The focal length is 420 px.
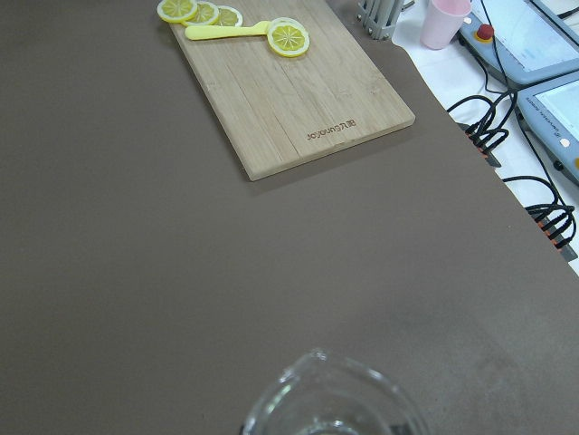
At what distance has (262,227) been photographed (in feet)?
1.55

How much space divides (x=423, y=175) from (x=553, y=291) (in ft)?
0.64

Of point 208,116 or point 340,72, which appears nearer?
point 208,116

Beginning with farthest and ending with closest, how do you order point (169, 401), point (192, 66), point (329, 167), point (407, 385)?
point (192, 66) > point (329, 167) > point (407, 385) > point (169, 401)

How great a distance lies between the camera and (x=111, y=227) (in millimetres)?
450

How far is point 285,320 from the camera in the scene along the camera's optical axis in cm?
42.3

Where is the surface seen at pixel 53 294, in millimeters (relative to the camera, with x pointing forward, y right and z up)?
(410, -232, -77)

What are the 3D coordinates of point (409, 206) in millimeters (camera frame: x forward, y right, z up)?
(506, 144, 12)

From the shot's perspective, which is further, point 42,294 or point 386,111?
point 386,111

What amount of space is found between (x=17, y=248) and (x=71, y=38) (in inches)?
12.51

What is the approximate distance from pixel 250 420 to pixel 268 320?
0.09 meters

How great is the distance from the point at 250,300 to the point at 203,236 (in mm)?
88

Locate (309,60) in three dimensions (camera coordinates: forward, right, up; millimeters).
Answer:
(583, 27, 217)

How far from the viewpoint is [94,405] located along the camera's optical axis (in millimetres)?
368

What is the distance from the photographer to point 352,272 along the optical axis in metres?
0.46

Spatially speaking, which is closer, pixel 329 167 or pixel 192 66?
pixel 329 167

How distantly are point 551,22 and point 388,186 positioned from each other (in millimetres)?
636

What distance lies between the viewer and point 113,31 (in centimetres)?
59.3

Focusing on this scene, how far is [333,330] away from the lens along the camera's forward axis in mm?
424

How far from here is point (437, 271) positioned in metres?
0.47

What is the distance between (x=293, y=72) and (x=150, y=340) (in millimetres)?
381

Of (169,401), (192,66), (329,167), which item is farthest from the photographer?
(192,66)

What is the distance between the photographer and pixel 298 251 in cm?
46.2
